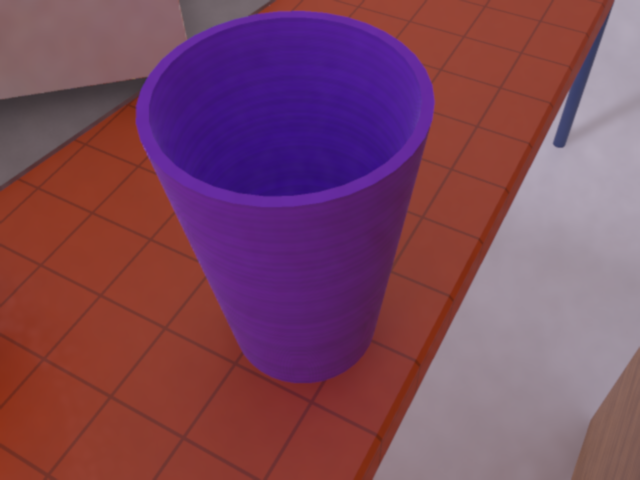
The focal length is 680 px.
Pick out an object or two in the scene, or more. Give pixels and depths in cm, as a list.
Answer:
- cup [291,139]: 21.6 cm

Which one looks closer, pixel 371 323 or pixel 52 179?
pixel 371 323

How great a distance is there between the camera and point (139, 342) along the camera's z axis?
9.54 inches

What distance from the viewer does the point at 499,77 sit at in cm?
32.8

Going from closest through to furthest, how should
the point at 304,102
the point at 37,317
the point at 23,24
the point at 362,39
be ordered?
the point at 362,39 < the point at 304,102 < the point at 37,317 < the point at 23,24

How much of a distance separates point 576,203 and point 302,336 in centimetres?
132.1

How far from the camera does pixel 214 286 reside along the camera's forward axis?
19.6 cm

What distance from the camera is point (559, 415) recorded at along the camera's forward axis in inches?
44.06

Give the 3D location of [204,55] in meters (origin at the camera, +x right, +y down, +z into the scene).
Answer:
(-0.031, -0.050, 0.185)

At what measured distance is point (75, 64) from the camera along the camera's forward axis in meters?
0.301

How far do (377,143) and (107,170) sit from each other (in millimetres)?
145

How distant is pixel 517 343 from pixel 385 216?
3.639 feet

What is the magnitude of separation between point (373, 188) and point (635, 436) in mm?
680

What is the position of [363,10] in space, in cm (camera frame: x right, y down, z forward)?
(2.3, -12.3, 36.6)

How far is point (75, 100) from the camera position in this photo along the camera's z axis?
0.323m

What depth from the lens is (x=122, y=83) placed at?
1.082 feet

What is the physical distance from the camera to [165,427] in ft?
0.729

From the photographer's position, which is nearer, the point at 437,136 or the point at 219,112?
the point at 219,112
